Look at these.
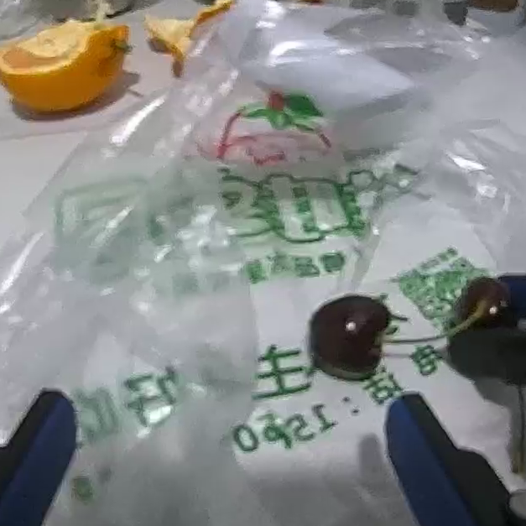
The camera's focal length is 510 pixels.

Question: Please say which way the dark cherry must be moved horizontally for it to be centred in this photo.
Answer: left

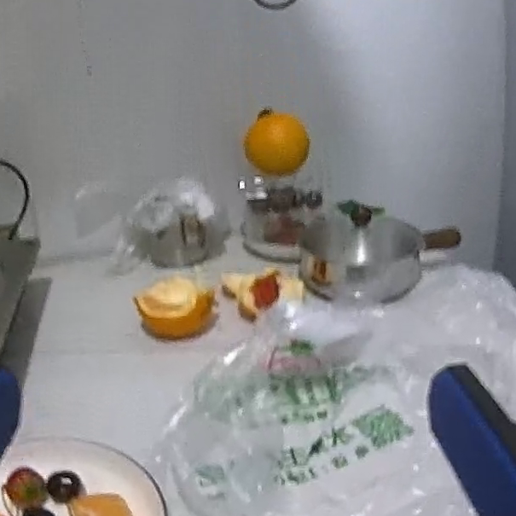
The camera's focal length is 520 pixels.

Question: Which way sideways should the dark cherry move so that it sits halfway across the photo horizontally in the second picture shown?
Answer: right

